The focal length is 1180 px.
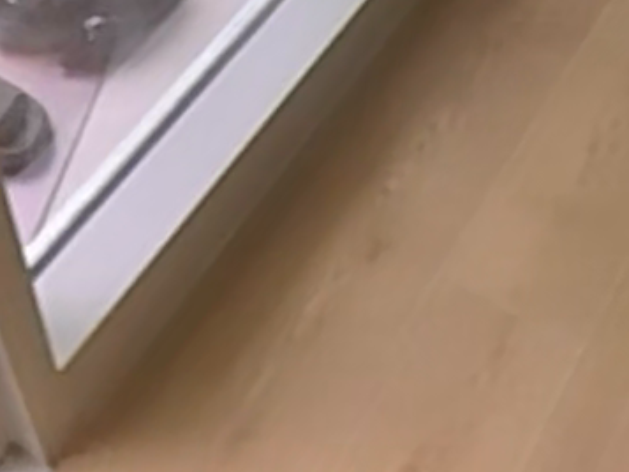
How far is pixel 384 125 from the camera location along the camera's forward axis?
4.970 feet

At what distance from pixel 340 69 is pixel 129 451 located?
1.737 feet

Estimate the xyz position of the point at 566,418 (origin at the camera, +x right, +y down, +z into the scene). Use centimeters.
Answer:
(27.1, 19.6, 127.5)

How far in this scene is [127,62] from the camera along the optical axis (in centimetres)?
159.4

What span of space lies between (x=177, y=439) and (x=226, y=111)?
1.221ft

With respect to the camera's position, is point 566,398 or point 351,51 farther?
point 351,51

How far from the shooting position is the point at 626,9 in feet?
5.29

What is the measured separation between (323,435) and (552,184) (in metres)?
0.45

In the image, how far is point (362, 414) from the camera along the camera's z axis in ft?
4.36

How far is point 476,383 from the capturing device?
4.430 ft

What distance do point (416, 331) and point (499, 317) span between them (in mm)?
99

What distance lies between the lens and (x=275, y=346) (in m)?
1.38

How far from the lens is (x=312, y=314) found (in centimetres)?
141.5

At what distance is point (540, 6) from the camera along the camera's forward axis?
63.54 inches

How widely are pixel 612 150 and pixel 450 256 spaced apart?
0.918 ft

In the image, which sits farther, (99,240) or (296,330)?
(296,330)

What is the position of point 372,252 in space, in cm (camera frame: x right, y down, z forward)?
(7.1, 2.0, 144.8)

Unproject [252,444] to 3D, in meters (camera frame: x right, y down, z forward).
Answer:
(-0.064, 0.221, 1.291)

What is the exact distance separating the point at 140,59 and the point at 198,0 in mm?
118

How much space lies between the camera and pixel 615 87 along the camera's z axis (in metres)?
1.57
